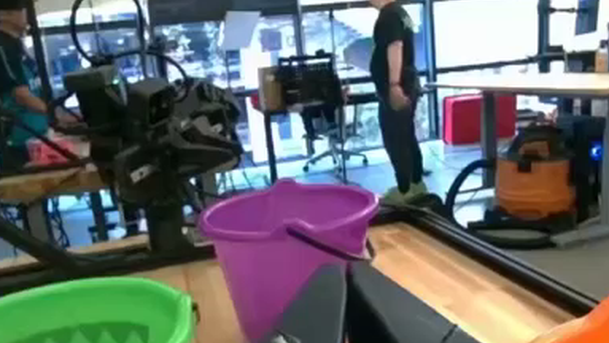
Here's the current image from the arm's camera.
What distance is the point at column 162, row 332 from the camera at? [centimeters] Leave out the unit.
31.0
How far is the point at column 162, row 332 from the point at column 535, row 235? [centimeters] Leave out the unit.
298.1
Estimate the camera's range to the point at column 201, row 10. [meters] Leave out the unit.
4.499
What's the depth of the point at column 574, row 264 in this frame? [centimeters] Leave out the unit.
255.5
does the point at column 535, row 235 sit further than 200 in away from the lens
No.
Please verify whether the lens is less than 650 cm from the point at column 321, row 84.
Yes.
